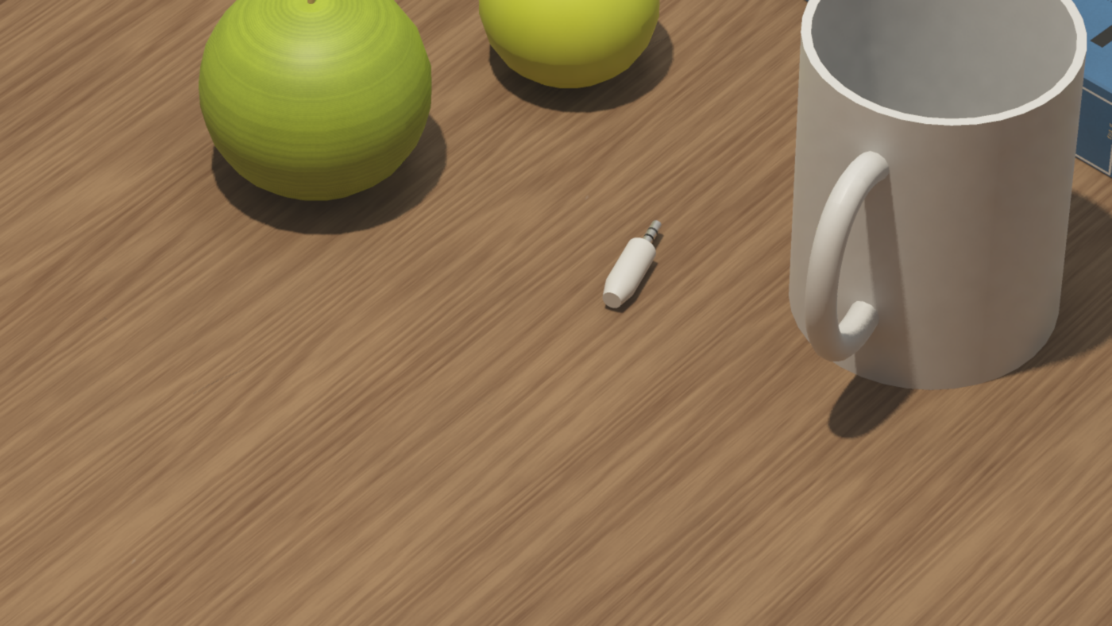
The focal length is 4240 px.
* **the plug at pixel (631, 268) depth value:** 137 cm
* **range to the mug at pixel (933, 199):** 129 cm
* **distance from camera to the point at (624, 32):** 143 cm
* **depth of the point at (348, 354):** 136 cm
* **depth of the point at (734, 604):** 128 cm
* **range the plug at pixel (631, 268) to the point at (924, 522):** 14 cm
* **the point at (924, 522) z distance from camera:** 130 cm
